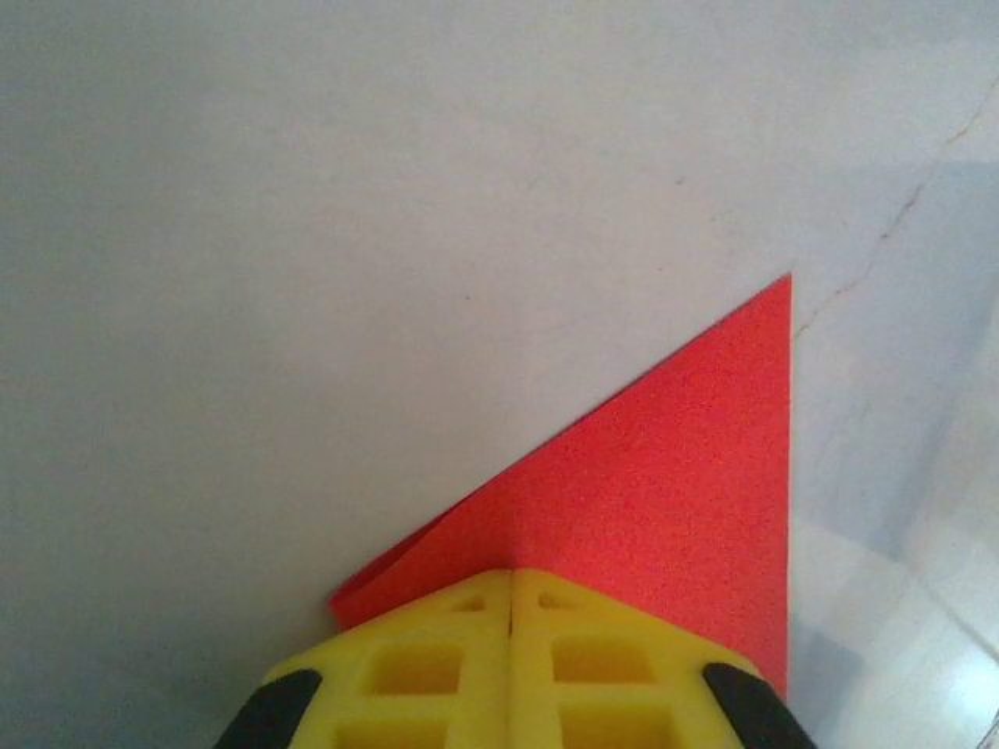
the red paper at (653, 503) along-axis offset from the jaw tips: 1.9 cm
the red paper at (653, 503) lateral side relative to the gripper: Right
